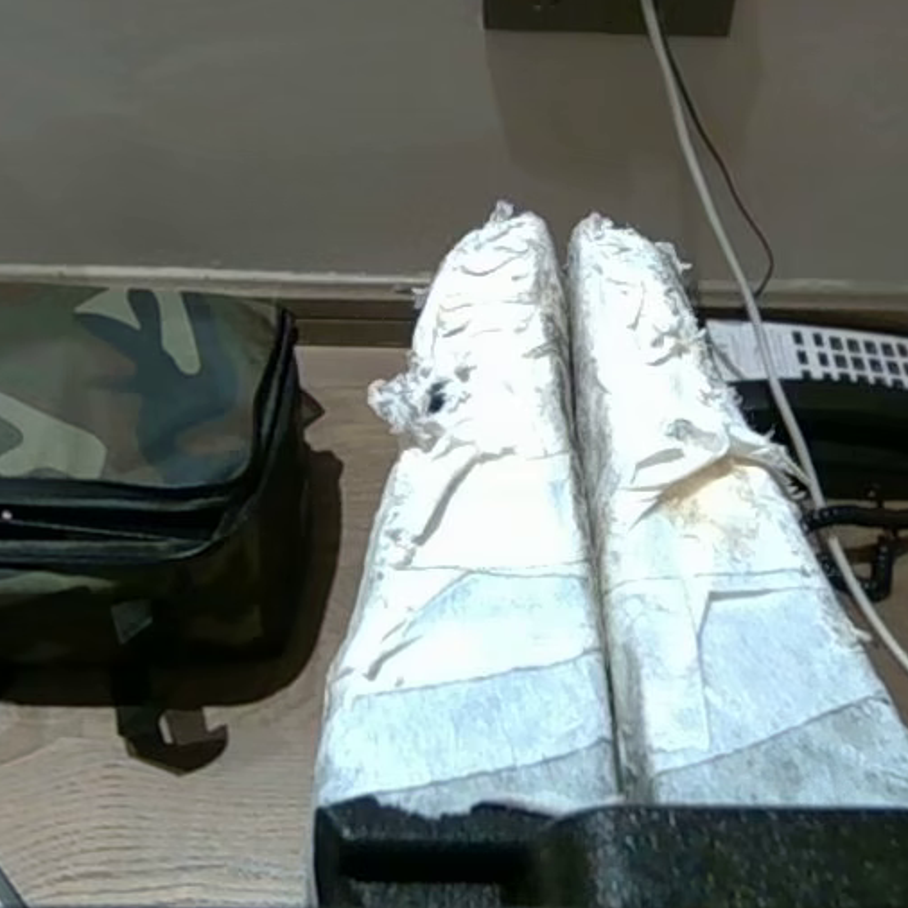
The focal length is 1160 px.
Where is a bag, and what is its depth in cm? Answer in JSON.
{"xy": [43, 458], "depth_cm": 74.3}
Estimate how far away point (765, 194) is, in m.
0.94
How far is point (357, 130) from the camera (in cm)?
90.5
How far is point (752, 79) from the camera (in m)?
0.86
